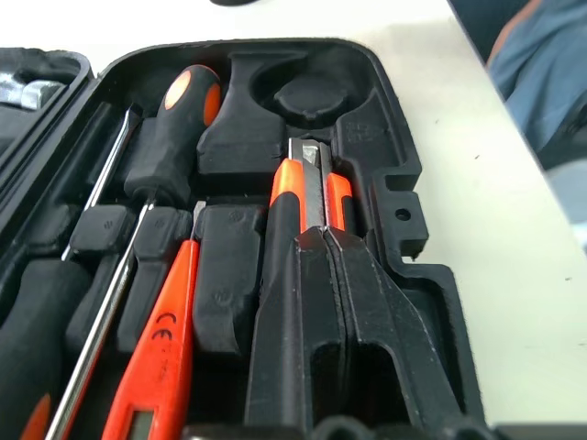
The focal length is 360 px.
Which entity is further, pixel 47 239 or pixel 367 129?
pixel 367 129

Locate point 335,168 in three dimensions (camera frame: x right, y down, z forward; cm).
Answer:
(1.7, -2.2, 14.1)

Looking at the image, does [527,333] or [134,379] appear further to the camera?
[527,333]

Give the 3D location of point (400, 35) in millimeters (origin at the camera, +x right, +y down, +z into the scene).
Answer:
(74, -130, 245)

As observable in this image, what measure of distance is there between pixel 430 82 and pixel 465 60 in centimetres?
3.5

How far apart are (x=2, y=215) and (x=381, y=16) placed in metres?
0.269

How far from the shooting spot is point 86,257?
0.119 meters

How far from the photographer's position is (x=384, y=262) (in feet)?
0.334

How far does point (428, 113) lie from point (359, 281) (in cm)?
14.9

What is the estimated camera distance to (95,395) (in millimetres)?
97

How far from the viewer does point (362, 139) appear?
0.142 meters

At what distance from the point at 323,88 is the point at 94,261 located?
0.423 feet

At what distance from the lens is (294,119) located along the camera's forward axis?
166 millimetres

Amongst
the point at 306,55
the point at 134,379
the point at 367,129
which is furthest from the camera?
the point at 306,55

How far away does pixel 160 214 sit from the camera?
12.3 centimetres

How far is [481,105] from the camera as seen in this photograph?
18.9cm

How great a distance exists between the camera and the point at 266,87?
18.1 cm

